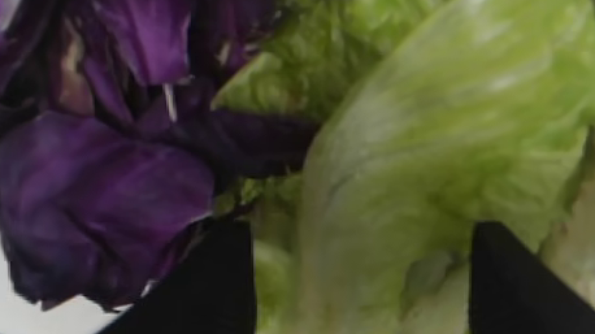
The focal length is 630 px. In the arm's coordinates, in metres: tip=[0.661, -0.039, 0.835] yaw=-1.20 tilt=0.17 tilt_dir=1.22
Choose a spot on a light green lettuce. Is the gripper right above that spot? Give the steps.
Light green lettuce: at (464, 142)
Going straight down, the gripper lands at: (369, 241)
Offset right in the image ≈ 0.019 m
Offset up in the image ≈ 0.023 m
Image right, in the arm's axes = (cos(yaw), sin(yaw)) = (cos(-1.20), sin(-1.20)) = (0.362, -0.932)
Image up, in the arm's axes = (-sin(yaw), cos(yaw)) = (0.932, 0.362)
Move = offset right * image right + offset up * image up = 0.019 * (0.362, -0.932) + 0.023 * (0.932, 0.362) = (0.028, -0.009) m
New position = tip + move = (0.661, -0.039) + (0.028, -0.009) = (0.689, -0.048) m
Length of the move = sqrt(0.028^2 + (-0.009)^2) = 0.029 m
Lined up (within 0.02 m)? 0.029 >= 0.02, so no
